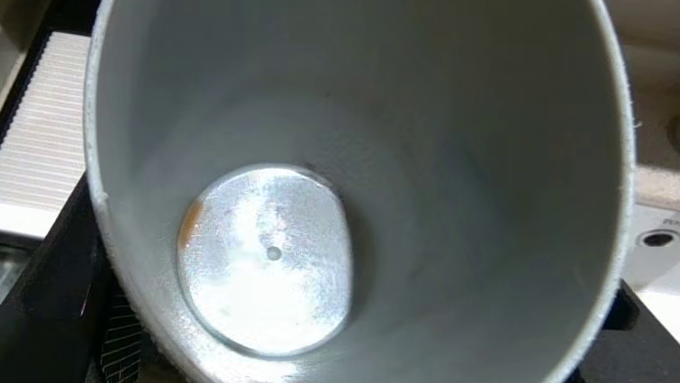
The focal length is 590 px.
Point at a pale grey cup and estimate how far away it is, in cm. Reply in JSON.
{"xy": [357, 38], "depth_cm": 11.7}
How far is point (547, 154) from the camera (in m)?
0.088
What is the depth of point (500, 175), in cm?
10.0
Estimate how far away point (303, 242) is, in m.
0.152
